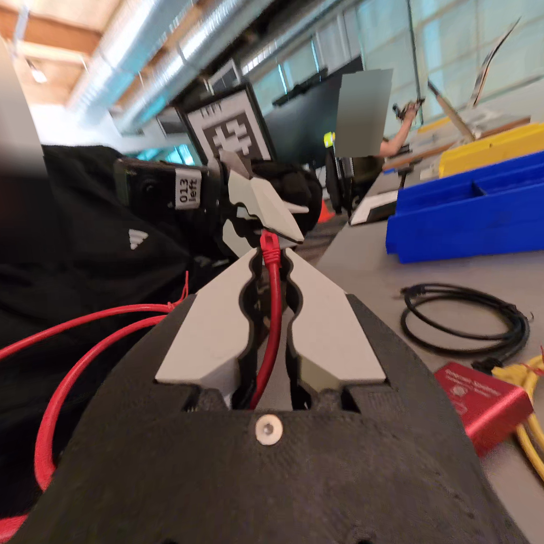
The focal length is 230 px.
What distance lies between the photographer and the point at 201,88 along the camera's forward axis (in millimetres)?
4693

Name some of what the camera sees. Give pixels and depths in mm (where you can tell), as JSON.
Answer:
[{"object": "yellow cord", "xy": [527, 442]}, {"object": "red ethernet cord", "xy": [276, 309]}, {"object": "small red switch", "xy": [482, 406], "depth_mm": 168}, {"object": "grey table", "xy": [368, 279], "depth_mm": 441}, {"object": "yellow bin", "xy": [485, 147]}, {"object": "blue bin", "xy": [471, 212], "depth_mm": 346}]

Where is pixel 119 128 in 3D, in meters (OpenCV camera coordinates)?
(-2.759, -2.585, 4.119)

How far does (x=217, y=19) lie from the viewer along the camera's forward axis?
2.752 meters

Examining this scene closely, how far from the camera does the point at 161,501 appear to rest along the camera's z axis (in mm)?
40

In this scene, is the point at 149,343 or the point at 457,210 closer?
the point at 149,343

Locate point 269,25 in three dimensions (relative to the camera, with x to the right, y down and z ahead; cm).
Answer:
(-5.2, -434.7, 402.2)

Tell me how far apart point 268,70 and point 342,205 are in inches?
167.22

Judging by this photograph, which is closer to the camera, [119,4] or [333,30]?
[119,4]

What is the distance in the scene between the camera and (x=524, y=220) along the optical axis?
0.325 m

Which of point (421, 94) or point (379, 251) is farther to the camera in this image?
point (421, 94)

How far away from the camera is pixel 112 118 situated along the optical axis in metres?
4.063

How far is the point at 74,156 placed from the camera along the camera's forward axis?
13.40 inches

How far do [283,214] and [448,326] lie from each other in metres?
0.269

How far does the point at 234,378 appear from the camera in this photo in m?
0.070

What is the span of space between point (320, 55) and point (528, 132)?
4.724m

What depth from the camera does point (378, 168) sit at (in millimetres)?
2059

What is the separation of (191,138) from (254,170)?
0.655m
